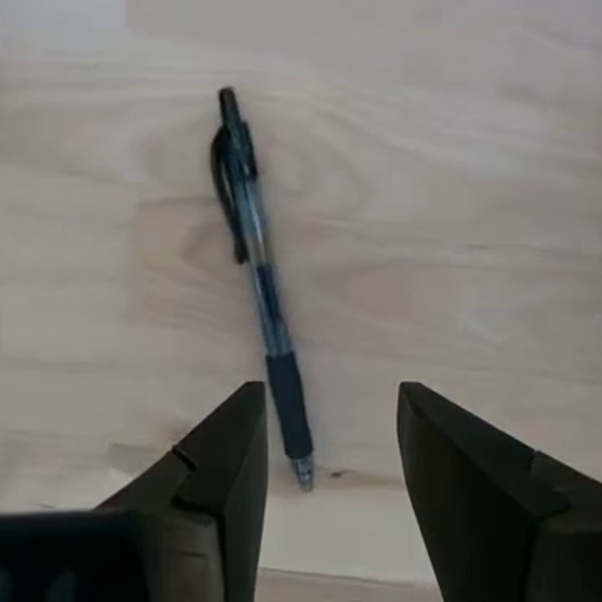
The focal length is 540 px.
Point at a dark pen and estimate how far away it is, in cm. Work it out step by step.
Position in the image: (234, 169)
Edge pixels: (219, 97), (301, 489)
Span in pixels = √((301 − 219)² + (489 − 97)²) = 400 px
Physical span ≈ 14.0 cm
Depth = focal length × physical span / span in pixels = 540 × 14.0 / 400 = 18.9 cm
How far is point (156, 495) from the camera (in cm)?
6.2
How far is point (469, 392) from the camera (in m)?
0.203
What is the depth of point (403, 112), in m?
0.177
